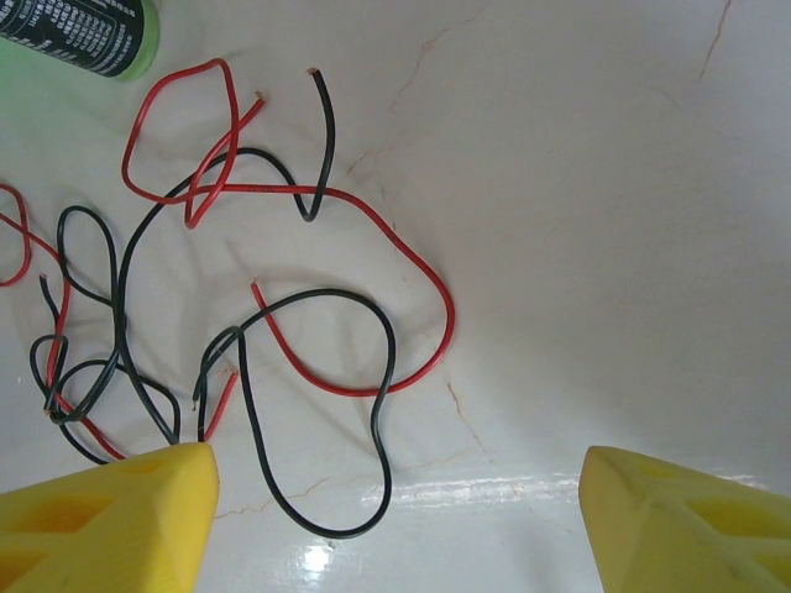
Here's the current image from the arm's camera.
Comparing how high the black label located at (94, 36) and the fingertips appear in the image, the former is higher.
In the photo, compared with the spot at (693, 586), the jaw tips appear higher.
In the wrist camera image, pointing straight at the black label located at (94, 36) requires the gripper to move up.
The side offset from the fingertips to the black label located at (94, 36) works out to 150 mm to the left.
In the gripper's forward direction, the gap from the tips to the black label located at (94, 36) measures 199 mm.
